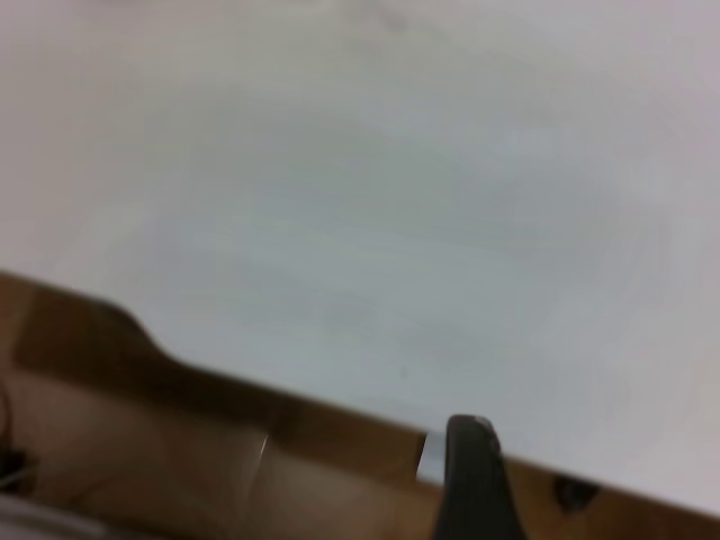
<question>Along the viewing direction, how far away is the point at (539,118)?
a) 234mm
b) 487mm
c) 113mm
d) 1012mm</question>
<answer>b</answer>
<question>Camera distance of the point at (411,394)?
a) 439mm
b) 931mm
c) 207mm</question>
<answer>a</answer>
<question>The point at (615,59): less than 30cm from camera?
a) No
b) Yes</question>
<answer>a</answer>
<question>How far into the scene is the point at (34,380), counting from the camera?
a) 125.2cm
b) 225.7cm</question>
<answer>a</answer>
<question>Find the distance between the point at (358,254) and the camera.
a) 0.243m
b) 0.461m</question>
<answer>b</answer>
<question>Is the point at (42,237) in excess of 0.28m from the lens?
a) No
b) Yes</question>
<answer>b</answer>
